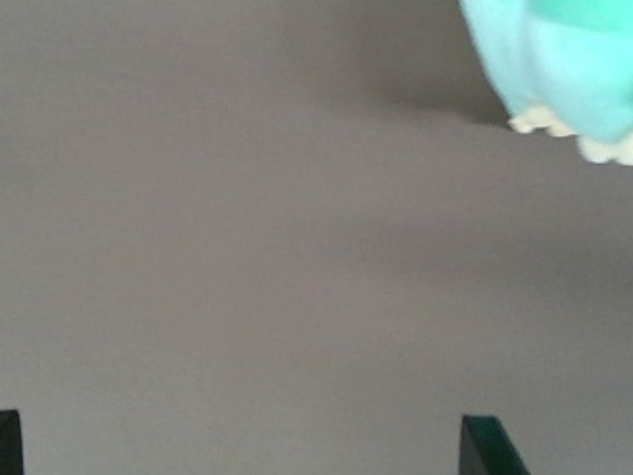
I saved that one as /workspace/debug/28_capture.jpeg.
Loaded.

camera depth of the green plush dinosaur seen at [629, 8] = 29 cm.
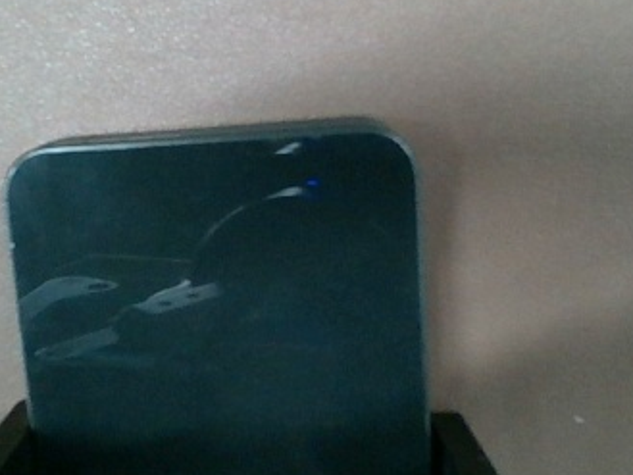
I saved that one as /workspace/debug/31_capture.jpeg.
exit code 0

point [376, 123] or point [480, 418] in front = Point [376, 123].
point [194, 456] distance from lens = 14 cm.
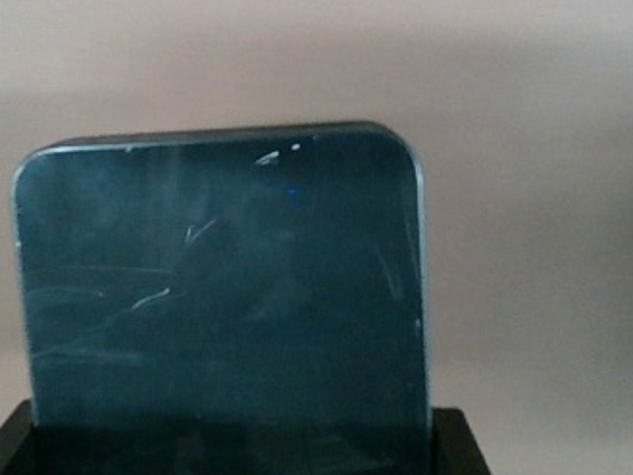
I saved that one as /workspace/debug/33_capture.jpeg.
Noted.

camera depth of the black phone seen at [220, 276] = 14 cm.
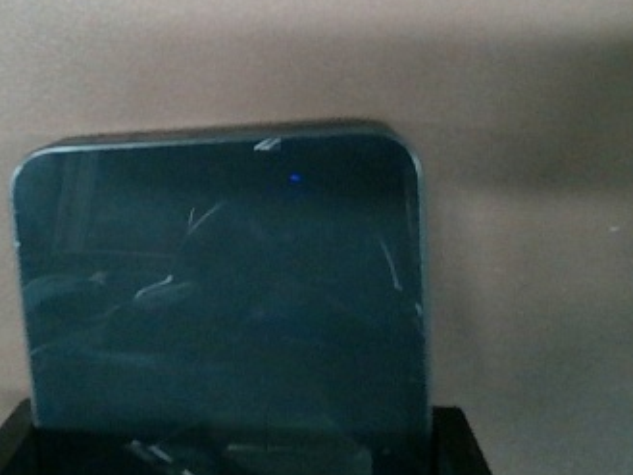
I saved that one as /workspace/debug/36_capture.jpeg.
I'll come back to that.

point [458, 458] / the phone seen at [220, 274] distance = 5 cm.
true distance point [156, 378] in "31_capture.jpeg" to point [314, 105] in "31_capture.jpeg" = 6 cm.
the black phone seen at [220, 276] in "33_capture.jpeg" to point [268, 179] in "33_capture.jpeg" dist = 2 cm.
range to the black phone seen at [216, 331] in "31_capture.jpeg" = 13 cm.
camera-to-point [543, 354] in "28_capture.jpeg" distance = 56 cm.
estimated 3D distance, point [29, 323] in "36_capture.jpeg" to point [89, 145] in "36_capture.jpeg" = 3 cm.
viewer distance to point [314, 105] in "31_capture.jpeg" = 14 cm.
